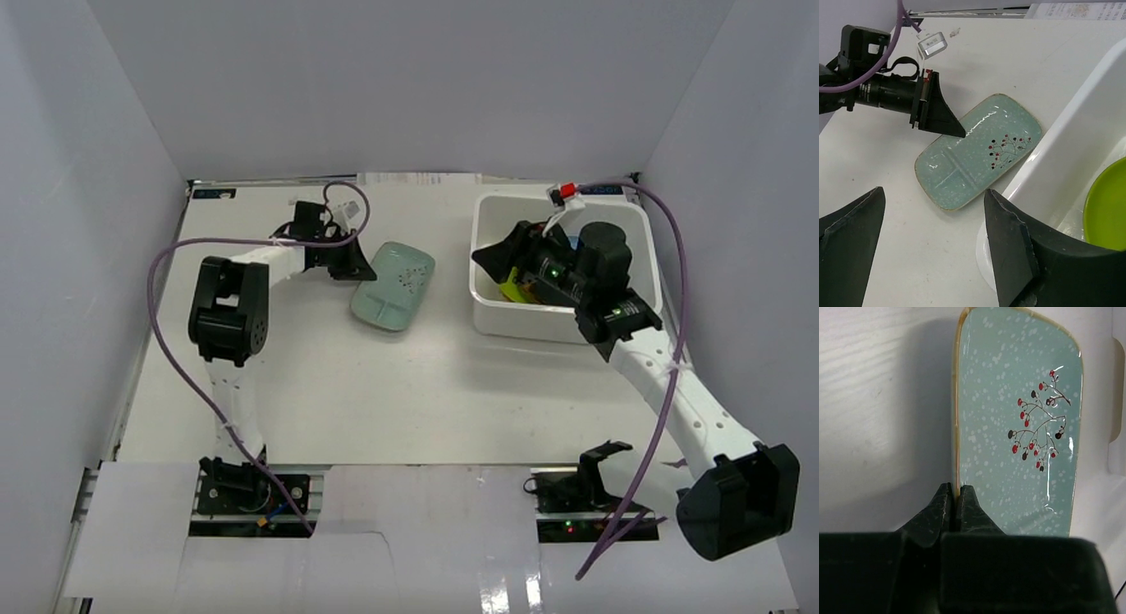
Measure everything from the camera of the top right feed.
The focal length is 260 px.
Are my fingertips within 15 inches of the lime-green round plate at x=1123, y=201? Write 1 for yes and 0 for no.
1

